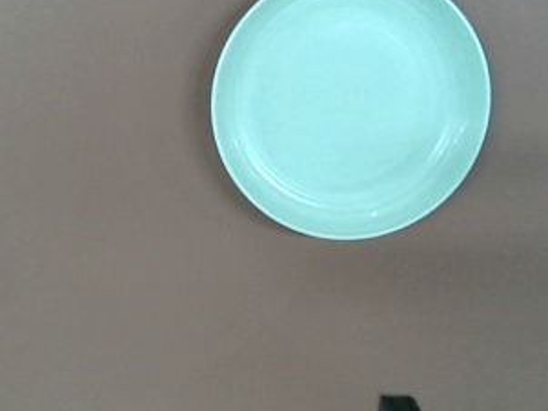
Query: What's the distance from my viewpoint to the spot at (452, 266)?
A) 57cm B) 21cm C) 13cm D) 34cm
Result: A
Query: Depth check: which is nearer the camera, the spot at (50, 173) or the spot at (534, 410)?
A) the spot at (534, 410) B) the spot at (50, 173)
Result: B
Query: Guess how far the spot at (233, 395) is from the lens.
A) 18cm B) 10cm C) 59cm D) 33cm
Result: C
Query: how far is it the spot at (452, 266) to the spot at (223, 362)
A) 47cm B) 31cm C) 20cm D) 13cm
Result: C
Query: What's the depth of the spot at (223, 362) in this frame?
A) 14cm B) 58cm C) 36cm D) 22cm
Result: B
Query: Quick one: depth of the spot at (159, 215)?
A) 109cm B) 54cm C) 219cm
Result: B
